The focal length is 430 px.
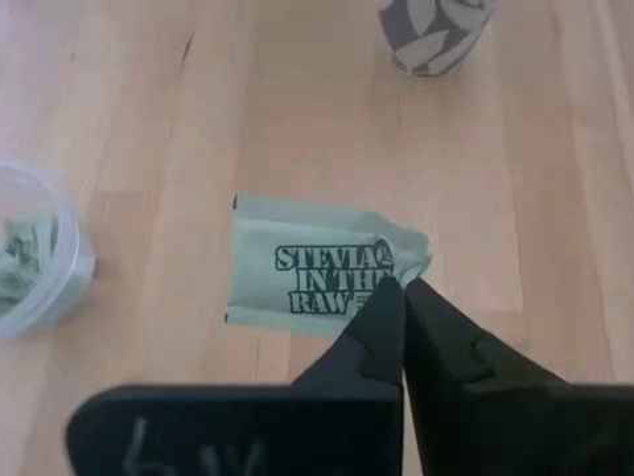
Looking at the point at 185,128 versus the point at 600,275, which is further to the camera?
the point at 185,128

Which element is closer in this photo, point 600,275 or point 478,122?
point 600,275

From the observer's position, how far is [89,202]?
29.9cm

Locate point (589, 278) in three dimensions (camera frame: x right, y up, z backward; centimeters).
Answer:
(17.0, -2.5, -25.0)

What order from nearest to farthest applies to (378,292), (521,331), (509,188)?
(378,292)
(521,331)
(509,188)

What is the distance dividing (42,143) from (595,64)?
0.411 meters

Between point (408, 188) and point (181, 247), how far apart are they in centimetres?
15.3

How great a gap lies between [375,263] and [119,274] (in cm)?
22.4

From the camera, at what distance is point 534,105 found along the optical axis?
0.297 meters

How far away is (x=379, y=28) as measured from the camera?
333mm

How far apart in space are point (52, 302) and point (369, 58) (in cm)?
26.3

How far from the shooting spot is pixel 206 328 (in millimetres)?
261

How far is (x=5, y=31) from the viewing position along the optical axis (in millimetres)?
362

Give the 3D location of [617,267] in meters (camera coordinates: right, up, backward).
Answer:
(0.189, -0.019, -0.251)

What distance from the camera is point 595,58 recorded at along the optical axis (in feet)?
1.008

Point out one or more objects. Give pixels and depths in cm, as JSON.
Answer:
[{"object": "pale green sachet", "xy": [315, 275], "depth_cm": 10.6}]

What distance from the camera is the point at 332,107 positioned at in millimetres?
310

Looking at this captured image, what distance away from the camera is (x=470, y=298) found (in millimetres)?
253
